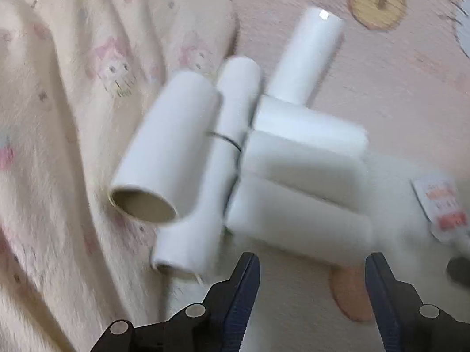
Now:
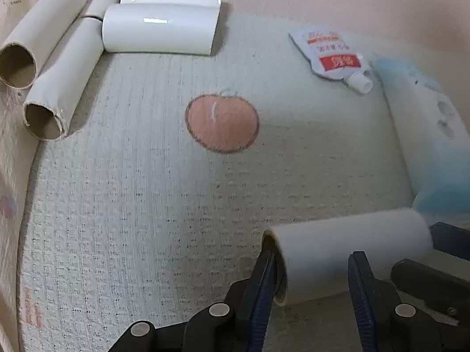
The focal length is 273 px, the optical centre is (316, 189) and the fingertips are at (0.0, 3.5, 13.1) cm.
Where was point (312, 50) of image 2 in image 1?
[431, 207]
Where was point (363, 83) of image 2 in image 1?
[466, 244]
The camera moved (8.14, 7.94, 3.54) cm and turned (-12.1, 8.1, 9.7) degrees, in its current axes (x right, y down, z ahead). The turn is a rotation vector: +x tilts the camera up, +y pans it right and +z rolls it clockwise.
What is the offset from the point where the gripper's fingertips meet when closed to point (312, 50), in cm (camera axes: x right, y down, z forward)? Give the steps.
In image 1: (431, 207)
Lens distortion: too large to triangulate
Depth by eye ≈ 23.8 cm
Right of the camera ≈ -0.4 cm
Down from the camera ≈ -13.4 cm
From the fingertips = (right, down, depth) − fingertips = (-0.4, -13.4, 23.8) − (0.0, 3.5, 13.1) = (-0.4, -16.9, 10.7) cm
If I closed now, would that point be between the fingertips? no
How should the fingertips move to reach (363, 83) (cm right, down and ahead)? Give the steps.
In image 1: (466, 244)
Lens distortion: too large to triangulate
Depth by eye ≈ 23.3 cm
Right of the camera ≈ 4.2 cm
Down from the camera ≈ -9.7 cm
From the fingertips = (right, down, depth) − fingertips = (4.2, -9.7, 23.3) − (0.0, 3.5, 13.1) = (4.2, -13.2, 10.2) cm
If I closed now, would that point be between the fingertips? no
